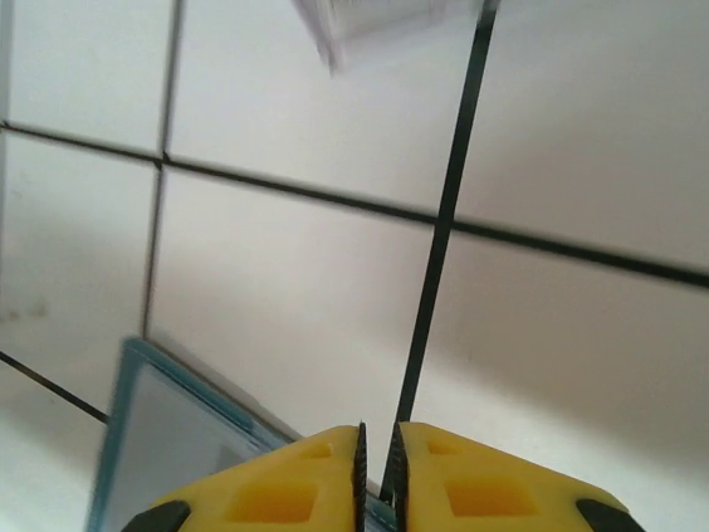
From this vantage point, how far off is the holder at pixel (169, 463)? about 17.4 cm
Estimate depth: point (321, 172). about 13.4 cm
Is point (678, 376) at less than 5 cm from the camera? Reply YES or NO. NO
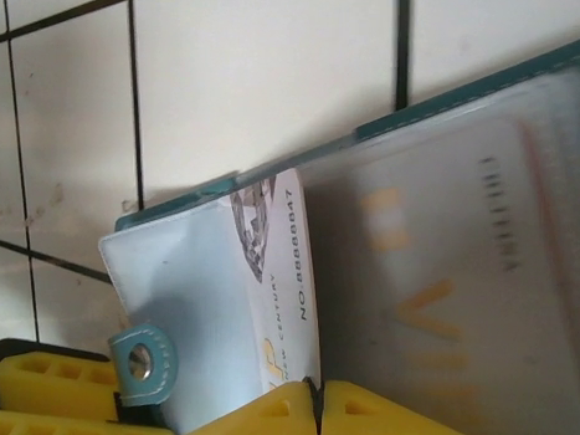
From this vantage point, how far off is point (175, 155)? about 15.6 cm
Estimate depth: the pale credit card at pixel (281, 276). about 10.5 cm
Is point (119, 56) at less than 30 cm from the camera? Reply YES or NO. YES
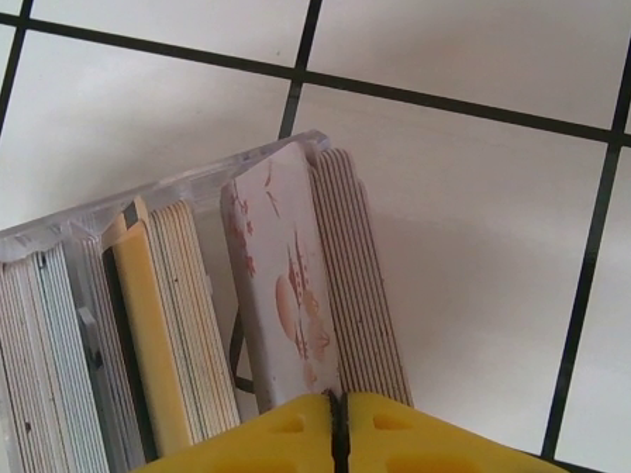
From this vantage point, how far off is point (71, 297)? about 12.8 cm
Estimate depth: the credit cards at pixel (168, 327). about 11.8 cm
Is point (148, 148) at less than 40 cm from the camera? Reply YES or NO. YES
